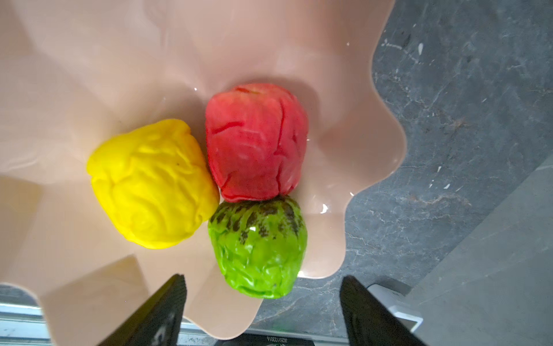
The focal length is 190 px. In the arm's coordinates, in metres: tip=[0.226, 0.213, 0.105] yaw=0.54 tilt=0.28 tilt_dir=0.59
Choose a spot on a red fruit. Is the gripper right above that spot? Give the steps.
Red fruit: pixel (257, 143)
Where the gripper would land: (257, 265)
Offset right in the image ≈ 0.007 m
Offset up in the image ≈ 0.056 m
Image right, in the arm's axes = (cos(yaw), sin(yaw)) = (cos(0.54), sin(0.54)) = (0.858, 0.514)
Image up, in the arm's axes = (-sin(yaw), cos(yaw)) = (-0.514, 0.858)
Move = offset right × image right + offset up × image up = 0.007 × (0.858, 0.514) + 0.056 × (-0.514, 0.858) = (-0.023, 0.052) m
Goal = tip + move = (0.226, 0.213) + (-0.023, 0.052) = (0.203, 0.265) m
Length of the move = √((-0.023)² + 0.052²) = 0.057 m
Lined up (within 0.02 m)? 0.057 ≥ 0.02, so no
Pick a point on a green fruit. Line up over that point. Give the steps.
Green fruit: pixel (257, 248)
Where the gripper would land: (257, 265)
Offset right in the image ≈ 0.001 m
Offset up in the image ≈ 0.008 m
Image right, in the arm's axes = (cos(yaw), sin(yaw)) = (cos(0.54), sin(0.54)) = (0.858, 0.514)
Image up, in the arm's axes = (-sin(yaw), cos(yaw)) = (-0.514, 0.858)
Move = offset right × image right + offset up × image up = 0.001 × (0.858, 0.514) + 0.008 × (-0.514, 0.858) = (-0.003, 0.007) m
Goal = tip + move = (0.226, 0.213) + (-0.003, 0.007) = (0.223, 0.220) m
Length of the move = √((-0.003)² + 0.007²) = 0.008 m
Lined up before moving (within 0.02 m)? 0.008 < 0.02, so yes
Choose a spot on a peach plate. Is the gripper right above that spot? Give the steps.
Peach plate: pixel (119, 60)
Where the gripper would land: (257, 265)
Offset right in the image ≈ -0.059 m
Offset up in the image ≈ 0.092 m
Image right, in the arm's axes = (cos(yaw), sin(yaw)) = (cos(0.54), sin(0.54)) = (0.858, 0.514)
Image up, in the arm's axes = (-sin(yaw), cos(yaw)) = (-0.514, 0.858)
Move = offset right × image right + offset up × image up = -0.059 × (0.858, 0.514) + 0.092 × (-0.514, 0.858) = (-0.098, 0.049) m
Goal = tip + move = (0.226, 0.213) + (-0.098, 0.049) = (0.128, 0.262) m
Length of the move = √((-0.098)² + 0.049²) = 0.110 m
Lined up (within 0.02 m)? 0.110 ≥ 0.02, so no
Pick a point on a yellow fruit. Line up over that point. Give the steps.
Yellow fruit: pixel (153, 182)
Where the gripper would land: (257, 265)
Offset right in the image ≈ -0.045 m
Offset up in the image ≈ 0.041 m
Image right, in the arm's axes = (cos(yaw), sin(yaw)) = (cos(0.54), sin(0.54)) = (0.858, 0.514)
Image up, in the arm's axes = (-sin(yaw), cos(yaw)) = (-0.514, 0.858)
Move = offset right × image right + offset up × image up = -0.045 × (0.858, 0.514) + 0.041 × (-0.514, 0.858) = (-0.060, 0.012) m
Goal = tip + move = (0.226, 0.213) + (-0.060, 0.012) = (0.166, 0.225) m
Length of the move = √((-0.060)² + 0.012²) = 0.061 m
Lined up before moving (within 0.02 m)? 0.061 ≥ 0.02, so no
